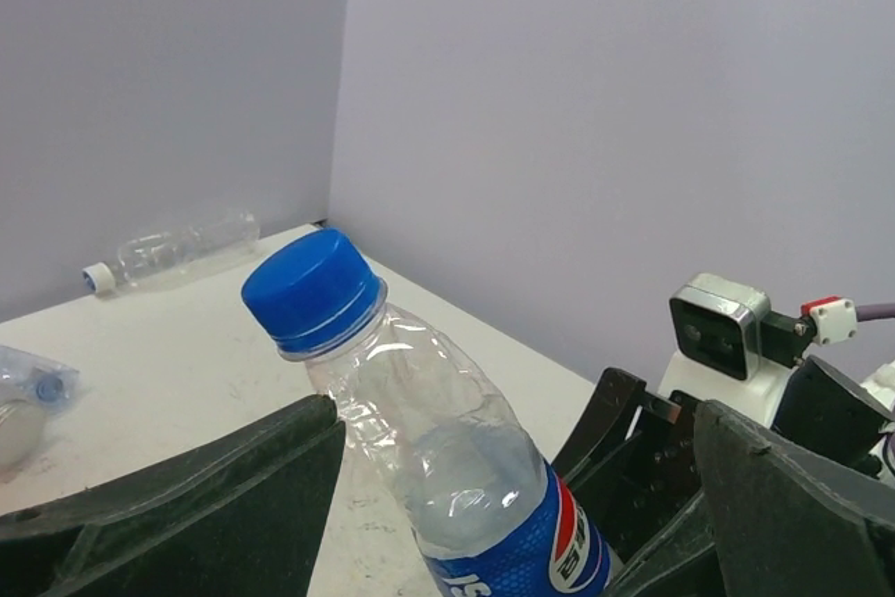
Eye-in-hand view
<question>With the camera looking straight north, which compass direction, east or west, leads from the blue-labelled bottle seen at x=515, y=554 toward the round blue cap seen at x=311, y=292?</question>
<answer>West</answer>
<question>Which of the blue-labelled bottle seen at x=515, y=554 or the round blue cap seen at x=311, y=292 could be slid left, as the camera sees it, without getting any closer to the other?</question>
<answer>The round blue cap</answer>
